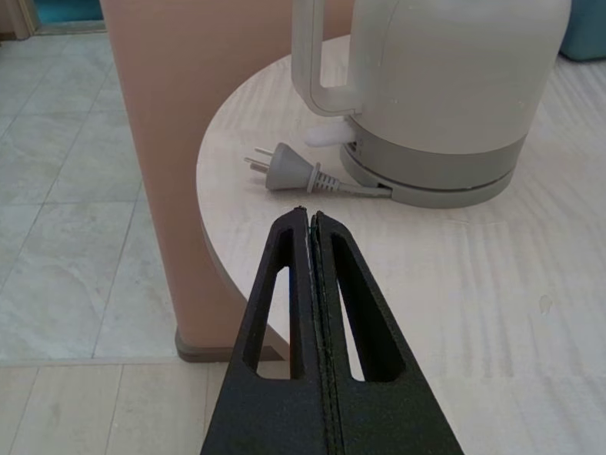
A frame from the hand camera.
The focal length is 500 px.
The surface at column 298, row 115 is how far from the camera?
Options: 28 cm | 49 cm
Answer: 49 cm
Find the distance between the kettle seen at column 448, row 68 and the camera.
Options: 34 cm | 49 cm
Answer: 34 cm
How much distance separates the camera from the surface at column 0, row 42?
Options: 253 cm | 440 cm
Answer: 253 cm
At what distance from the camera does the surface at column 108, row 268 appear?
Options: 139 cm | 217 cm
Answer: 139 cm
